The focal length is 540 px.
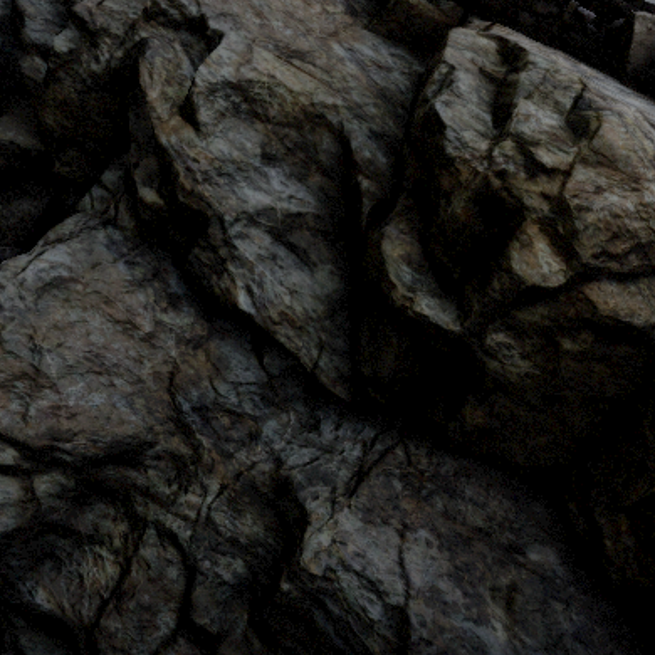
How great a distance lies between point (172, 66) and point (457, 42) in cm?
315

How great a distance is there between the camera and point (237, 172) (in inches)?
213

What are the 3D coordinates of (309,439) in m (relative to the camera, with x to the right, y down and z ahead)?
(-0.14, 0.97, 5.06)

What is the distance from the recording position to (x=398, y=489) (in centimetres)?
465

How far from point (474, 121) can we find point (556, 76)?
0.86m

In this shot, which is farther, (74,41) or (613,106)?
(74,41)

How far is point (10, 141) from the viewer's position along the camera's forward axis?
275 inches

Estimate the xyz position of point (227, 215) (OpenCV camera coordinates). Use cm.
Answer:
(-98, -113, 534)

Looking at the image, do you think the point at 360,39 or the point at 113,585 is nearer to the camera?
the point at 113,585

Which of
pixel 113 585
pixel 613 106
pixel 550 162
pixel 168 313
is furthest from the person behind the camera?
pixel 168 313

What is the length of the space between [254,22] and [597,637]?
22.3 feet

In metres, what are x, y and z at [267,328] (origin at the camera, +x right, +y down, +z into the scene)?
(-0.54, -0.02, 5.17)

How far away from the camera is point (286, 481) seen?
4855 mm

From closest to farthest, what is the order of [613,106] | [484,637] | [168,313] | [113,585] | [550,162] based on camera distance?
[550,162] → [613,106] → [484,637] → [113,585] → [168,313]

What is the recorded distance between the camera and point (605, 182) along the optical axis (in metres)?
3.65

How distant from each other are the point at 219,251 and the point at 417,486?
284 centimetres

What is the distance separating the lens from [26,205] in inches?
281

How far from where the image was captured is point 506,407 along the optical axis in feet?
14.4

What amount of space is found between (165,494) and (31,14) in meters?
6.36

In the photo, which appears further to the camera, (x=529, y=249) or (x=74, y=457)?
(x=74, y=457)

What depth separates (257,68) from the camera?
5.53m

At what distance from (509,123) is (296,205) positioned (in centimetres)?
235

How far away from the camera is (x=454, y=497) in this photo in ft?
15.3
